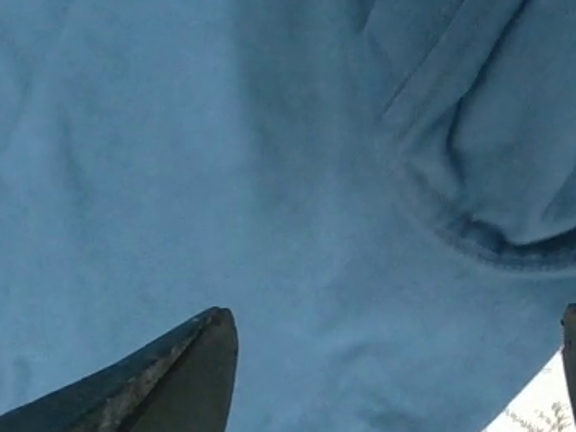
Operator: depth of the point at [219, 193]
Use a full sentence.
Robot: From the lens, the point at [219, 193] is about 9.2 inches away.
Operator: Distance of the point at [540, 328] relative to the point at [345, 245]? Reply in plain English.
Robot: Straight-line distance, the point at [345, 245] to the point at [540, 328]: 2.6 inches.
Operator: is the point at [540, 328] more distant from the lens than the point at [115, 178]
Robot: nope
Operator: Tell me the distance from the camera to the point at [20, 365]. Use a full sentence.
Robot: Along the camera's viewing axis, the point at [20, 365] is 11.0 inches out.
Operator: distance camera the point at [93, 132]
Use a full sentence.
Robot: From where the picture was taken, the point at [93, 132] is about 9.4 inches away.
